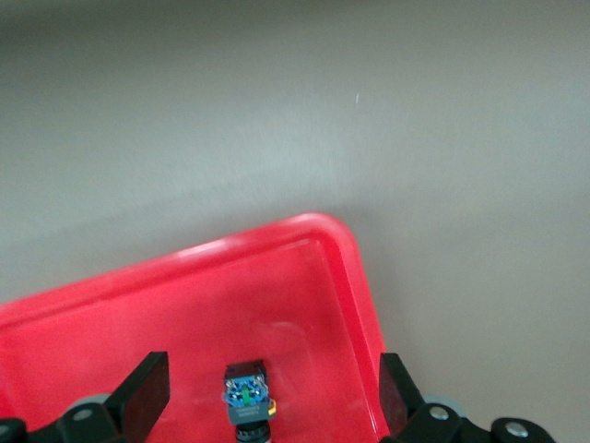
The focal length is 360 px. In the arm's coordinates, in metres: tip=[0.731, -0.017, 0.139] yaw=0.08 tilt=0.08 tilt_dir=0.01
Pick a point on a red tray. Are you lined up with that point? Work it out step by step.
Red tray: at (275, 293)
Where the gripper would land: (271, 282)
Offset right in the image ≈ 0.002 m
Offset up in the image ≈ -0.009 m
Image right, in the arm's axes = (cos(yaw), sin(yaw)) = (cos(0.08), sin(0.08)) = (0.997, 0.080)
Image up, in the arm's axes = (-sin(yaw), cos(yaw)) = (-0.080, 0.997)
Move = offset right × image right + offset up × image up = 0.002 × (0.997, 0.080) + (-0.009) × (-0.080, 0.997) = (0.003, -0.009) m
Goal = tip + move = (0.731, -0.017) + (0.003, -0.009) = (0.734, -0.026) m
Length of the move = √(0.003² + (-0.009)²) = 0.009 m
Lined up (within 0.02 m)? 0.009 < 0.02, so yes
